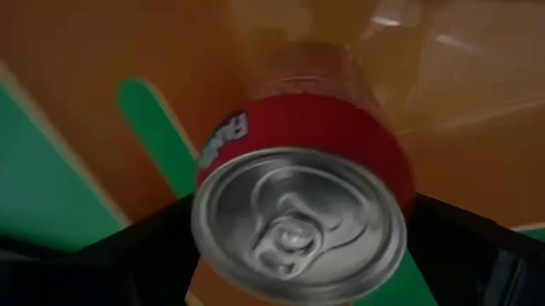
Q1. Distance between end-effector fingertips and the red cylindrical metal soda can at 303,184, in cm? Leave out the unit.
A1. 3.8

